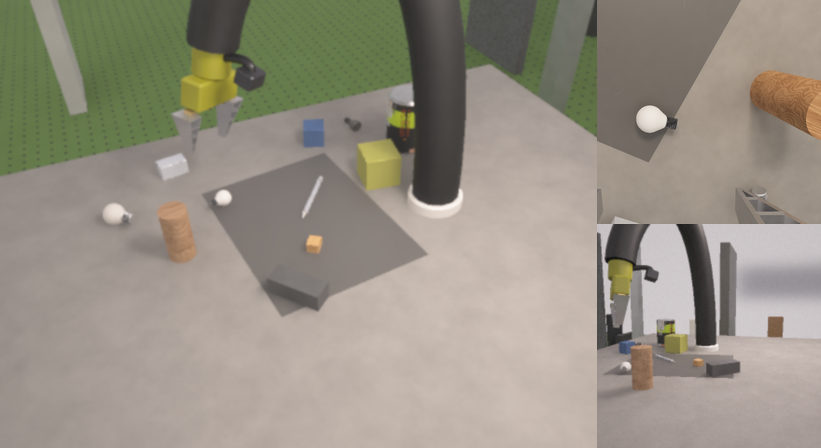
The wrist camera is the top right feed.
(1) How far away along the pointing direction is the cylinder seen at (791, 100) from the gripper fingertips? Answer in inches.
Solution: Approximately 2.7 in.
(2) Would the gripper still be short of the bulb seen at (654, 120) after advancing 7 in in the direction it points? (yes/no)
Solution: No.
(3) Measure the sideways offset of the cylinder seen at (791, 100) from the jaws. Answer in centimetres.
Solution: Right by 9.6 cm.
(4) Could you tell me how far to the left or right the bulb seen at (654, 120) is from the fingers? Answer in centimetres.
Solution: Left by 1.8 cm.
